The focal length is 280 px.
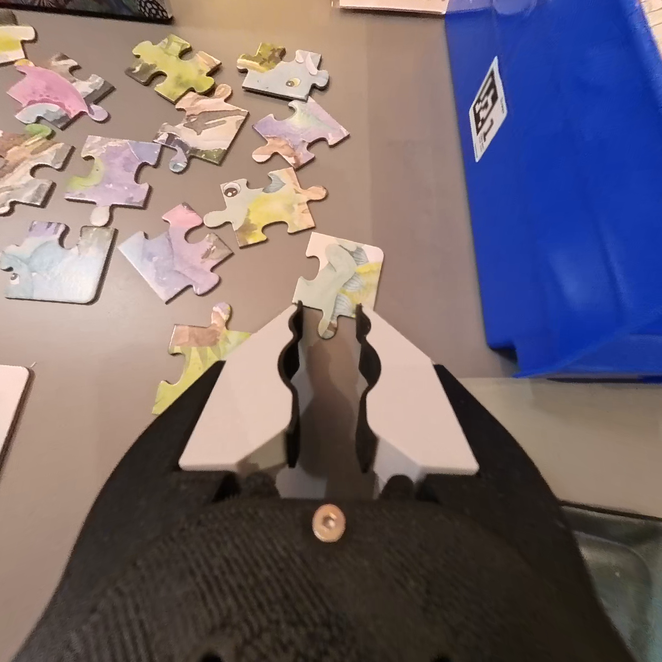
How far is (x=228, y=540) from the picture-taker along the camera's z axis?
4.7cm

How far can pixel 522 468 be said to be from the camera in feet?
0.206

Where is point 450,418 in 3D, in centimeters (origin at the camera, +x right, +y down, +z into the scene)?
(3.2, 2.3, 7.4)

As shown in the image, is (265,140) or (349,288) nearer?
(349,288)

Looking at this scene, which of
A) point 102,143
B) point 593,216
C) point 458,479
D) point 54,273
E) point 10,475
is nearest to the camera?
point 458,479

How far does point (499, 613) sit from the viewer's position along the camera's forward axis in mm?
40

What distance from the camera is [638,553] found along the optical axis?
5.02 inches

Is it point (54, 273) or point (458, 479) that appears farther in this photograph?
point (54, 273)

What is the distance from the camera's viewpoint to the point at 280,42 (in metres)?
0.204

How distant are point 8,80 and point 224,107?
14.0 centimetres

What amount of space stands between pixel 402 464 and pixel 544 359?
85 millimetres

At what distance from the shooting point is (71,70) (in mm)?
187

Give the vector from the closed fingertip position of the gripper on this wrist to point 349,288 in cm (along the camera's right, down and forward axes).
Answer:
(1.0, -1.0, 0.8)

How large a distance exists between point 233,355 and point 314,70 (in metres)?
0.219

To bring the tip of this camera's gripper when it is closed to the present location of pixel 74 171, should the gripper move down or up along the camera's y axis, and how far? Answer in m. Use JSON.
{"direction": "up", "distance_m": 0.083}

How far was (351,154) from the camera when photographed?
7.24 inches

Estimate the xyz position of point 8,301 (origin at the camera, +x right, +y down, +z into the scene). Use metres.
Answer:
(-0.171, -0.016, 0.147)

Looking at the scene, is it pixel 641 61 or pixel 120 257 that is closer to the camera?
pixel 641 61

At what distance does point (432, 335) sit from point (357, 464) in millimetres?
80

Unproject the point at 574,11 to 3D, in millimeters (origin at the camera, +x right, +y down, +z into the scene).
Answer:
(83, -109, 94)

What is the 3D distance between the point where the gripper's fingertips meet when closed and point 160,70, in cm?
20.4

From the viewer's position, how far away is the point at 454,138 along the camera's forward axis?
0.630 ft

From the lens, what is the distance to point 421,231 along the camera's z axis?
0.173m

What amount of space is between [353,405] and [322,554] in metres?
0.100

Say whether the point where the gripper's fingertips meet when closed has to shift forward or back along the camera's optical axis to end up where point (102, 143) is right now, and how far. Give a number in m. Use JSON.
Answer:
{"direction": "forward", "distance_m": 0.021}

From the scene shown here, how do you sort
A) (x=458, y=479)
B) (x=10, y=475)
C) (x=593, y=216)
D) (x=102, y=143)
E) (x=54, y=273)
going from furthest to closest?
(x=102, y=143) → (x=54, y=273) → (x=10, y=475) → (x=593, y=216) → (x=458, y=479)

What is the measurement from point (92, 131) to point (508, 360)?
0.953 feet
